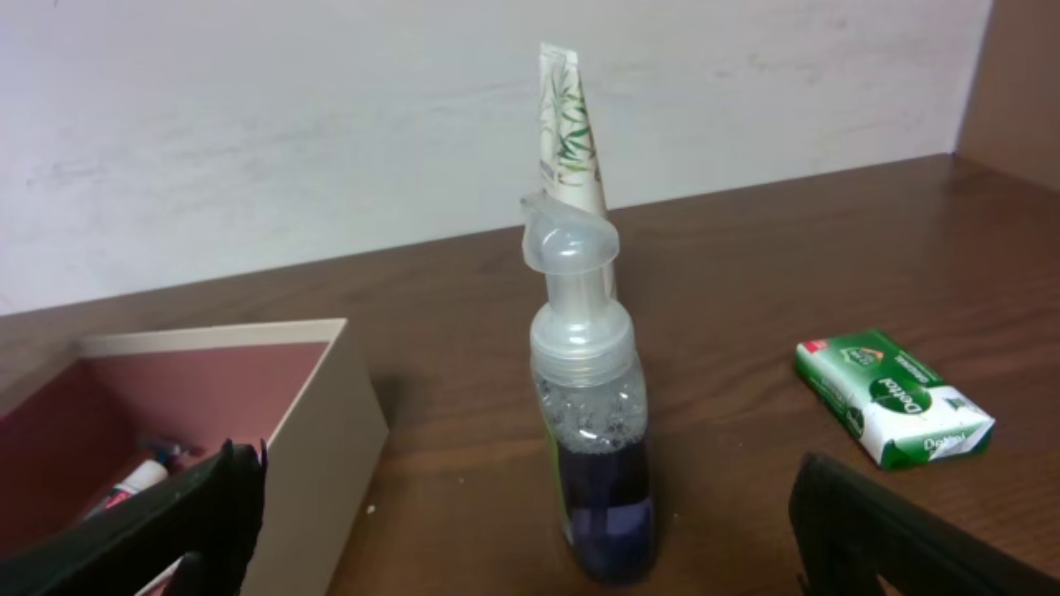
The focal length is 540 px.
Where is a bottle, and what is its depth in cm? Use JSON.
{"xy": [583, 350], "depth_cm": 19.3}
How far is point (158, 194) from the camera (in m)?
0.546
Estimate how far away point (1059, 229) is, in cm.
45.9
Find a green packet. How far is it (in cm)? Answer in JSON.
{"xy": [915, 422], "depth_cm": 27.2}
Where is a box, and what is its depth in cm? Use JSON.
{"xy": [244, 383], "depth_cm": 35.4}
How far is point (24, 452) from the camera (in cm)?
29.4
